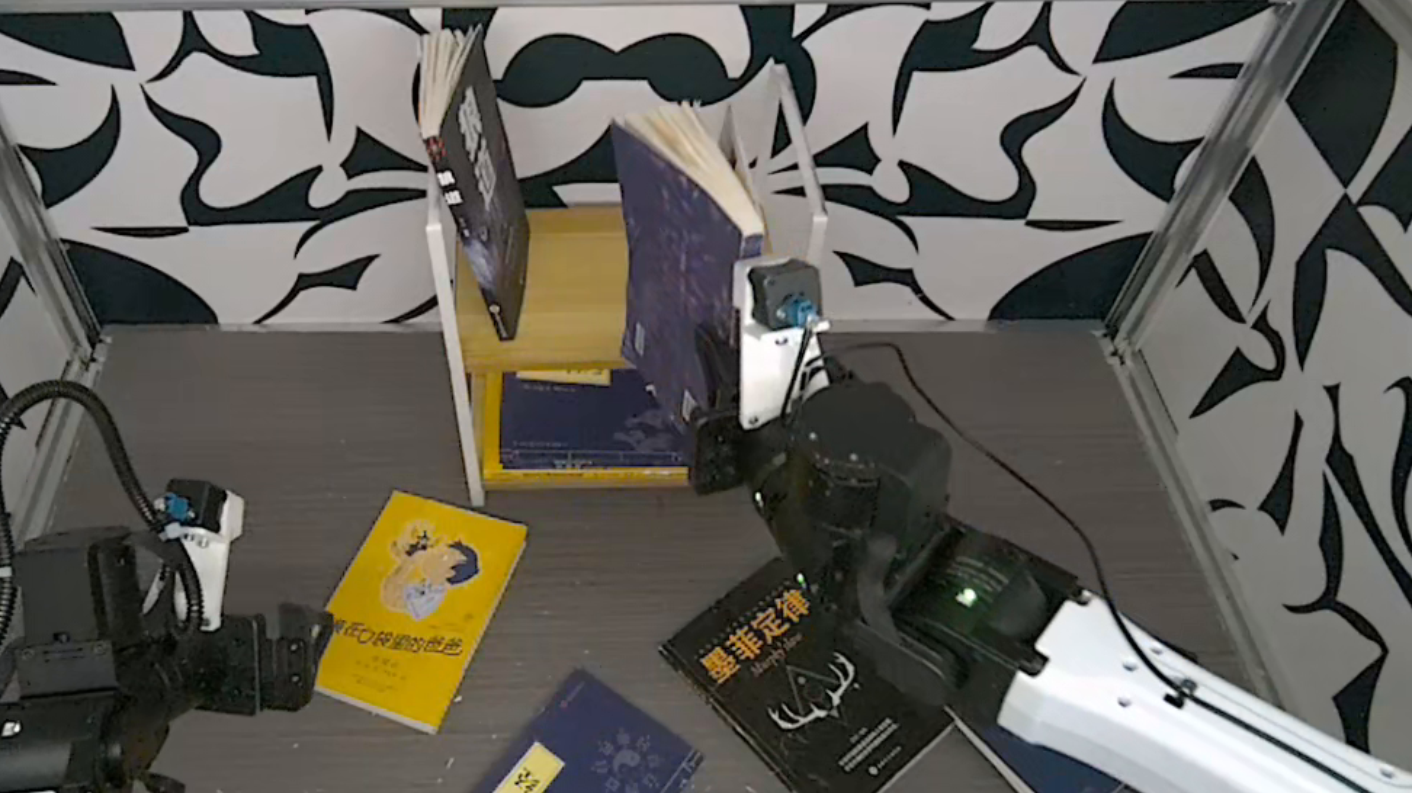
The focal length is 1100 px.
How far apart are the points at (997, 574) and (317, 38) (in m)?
0.787
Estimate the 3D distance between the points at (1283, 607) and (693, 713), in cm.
57.4
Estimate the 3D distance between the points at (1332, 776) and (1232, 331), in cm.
78.1
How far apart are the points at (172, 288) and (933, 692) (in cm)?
99.2
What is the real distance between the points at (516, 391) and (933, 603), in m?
0.607
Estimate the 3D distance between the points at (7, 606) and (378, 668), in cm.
41.4
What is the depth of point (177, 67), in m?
1.033
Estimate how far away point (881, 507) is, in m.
0.515
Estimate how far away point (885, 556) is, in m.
0.517
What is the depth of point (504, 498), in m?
1.079
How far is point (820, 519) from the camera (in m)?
0.534
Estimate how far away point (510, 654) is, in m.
0.983
